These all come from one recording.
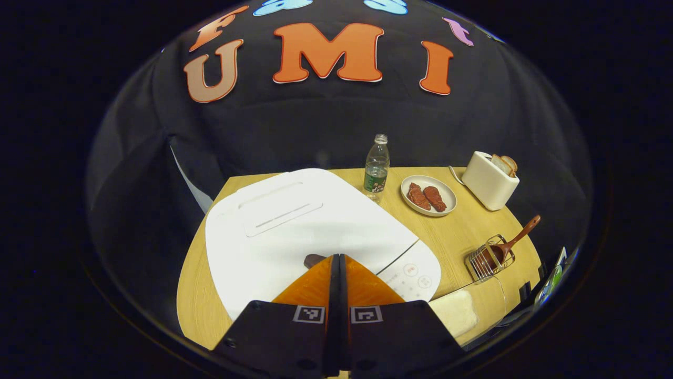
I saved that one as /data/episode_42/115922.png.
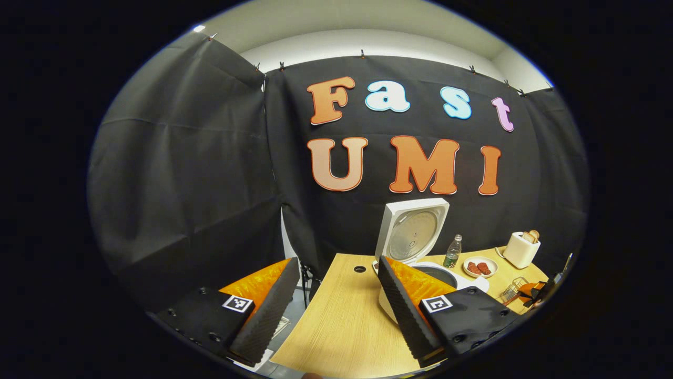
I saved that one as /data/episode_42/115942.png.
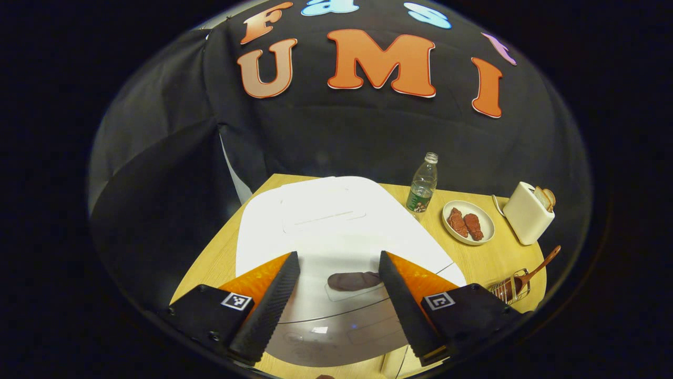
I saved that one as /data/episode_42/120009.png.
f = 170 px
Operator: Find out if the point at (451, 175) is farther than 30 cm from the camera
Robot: yes
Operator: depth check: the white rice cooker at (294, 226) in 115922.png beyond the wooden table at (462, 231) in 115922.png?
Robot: no
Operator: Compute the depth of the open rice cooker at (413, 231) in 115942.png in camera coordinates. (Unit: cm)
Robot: about 43.8 cm
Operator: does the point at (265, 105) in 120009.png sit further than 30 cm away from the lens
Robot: yes
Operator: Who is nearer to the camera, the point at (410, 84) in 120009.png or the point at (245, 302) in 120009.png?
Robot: the point at (245, 302) in 120009.png
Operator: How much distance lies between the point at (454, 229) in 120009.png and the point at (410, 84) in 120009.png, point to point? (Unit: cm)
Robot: about 52.0 cm
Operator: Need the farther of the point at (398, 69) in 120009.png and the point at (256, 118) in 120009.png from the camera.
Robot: the point at (256, 118) in 120009.png
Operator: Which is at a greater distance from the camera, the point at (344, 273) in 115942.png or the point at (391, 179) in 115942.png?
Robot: the point at (391, 179) in 115942.png
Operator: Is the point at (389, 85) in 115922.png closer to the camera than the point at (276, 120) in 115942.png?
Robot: yes
